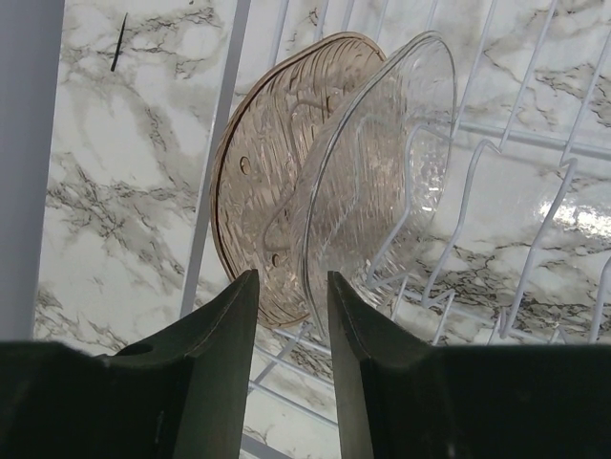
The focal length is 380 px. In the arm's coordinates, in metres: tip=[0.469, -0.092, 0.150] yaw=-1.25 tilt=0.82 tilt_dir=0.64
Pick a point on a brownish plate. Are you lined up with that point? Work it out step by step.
Brownish plate: pixel (255, 200)
Going straight down, the gripper lands at: (358, 241)
Error right in the image ~ -0.018 m
Error up in the image ~ 0.032 m
Image right, in the arm's axes = (cos(yaw), sin(yaw)) = (cos(-1.25), sin(-1.25)) = (0.315, -0.949)
Image up, in the arm's axes = (-sin(yaw), cos(yaw)) = (0.949, 0.315)
Move = error right * image right + error up * image up = -0.018 * (0.315, -0.949) + 0.032 * (0.949, 0.315) = (0.025, 0.027) m
New position = tip + move = (0.469, -0.092) + (0.025, 0.027) = (0.494, -0.065) m
Distance to move = sqrt(0.025**2 + 0.027**2) = 0.037 m
Lined up (within 0.02 m)? 0.037 >= 0.02, so no
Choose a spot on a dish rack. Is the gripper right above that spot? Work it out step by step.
Dish rack: pixel (571, 150)
Going straight down, the gripper lands at: (358, 241)
Error right in the image ~ 0.128 m
Error up in the image ~ 0.060 m
Image right, in the arm's axes = (cos(yaw), sin(yaw)) = (cos(-1.25), sin(-1.25)) = (0.315, -0.949)
Image up, in the arm's axes = (-sin(yaw), cos(yaw)) = (0.949, 0.315)
Move = error right * image right + error up * image up = 0.128 * (0.315, -0.949) + 0.060 * (0.949, 0.315) = (0.097, -0.103) m
New position = tip + move = (0.469, -0.092) + (0.097, -0.103) = (0.566, -0.195) m
Distance to move = sqrt(0.097**2 + (-0.103)**2) = 0.141 m
Lined up (within 0.02 m)? 0.141 >= 0.02, so no
